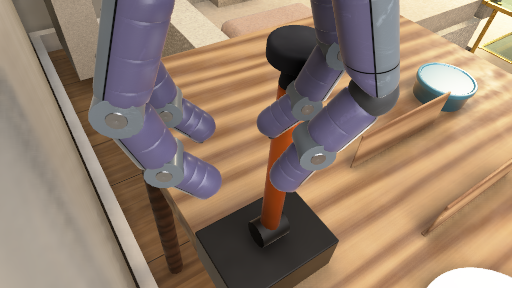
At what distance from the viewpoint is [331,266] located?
0.451 meters

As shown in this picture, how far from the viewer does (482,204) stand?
0.536 metres

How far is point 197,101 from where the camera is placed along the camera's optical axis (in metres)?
0.664

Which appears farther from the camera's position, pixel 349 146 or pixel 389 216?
pixel 349 146

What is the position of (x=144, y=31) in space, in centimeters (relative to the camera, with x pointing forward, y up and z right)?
(11.4, 3.7, -3.7)

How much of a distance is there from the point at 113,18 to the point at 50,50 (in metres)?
2.531

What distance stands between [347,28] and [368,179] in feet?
1.518

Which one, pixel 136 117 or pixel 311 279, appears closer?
pixel 136 117

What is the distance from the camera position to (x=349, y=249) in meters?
0.470

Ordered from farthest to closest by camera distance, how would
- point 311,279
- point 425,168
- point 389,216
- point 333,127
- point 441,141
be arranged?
point 441,141 > point 425,168 > point 389,216 > point 311,279 > point 333,127

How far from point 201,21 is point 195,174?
128.9 cm

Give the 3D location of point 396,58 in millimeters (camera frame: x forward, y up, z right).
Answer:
(139, 34, 56)

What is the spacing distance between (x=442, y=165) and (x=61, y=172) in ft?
1.875

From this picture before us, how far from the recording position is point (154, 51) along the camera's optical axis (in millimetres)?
123

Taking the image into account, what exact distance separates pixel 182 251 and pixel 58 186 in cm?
126.2

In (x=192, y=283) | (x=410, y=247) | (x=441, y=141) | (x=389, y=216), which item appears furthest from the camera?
(x=192, y=283)

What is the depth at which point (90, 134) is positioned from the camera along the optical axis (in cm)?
175.2

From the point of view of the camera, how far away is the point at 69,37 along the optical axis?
5.623 feet

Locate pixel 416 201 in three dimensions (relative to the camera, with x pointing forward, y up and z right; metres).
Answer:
(0.532, -0.088, 0.245)

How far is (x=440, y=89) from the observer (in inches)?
26.21

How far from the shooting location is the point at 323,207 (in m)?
0.514

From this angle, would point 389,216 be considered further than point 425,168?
No

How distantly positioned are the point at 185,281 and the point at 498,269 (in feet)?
3.447
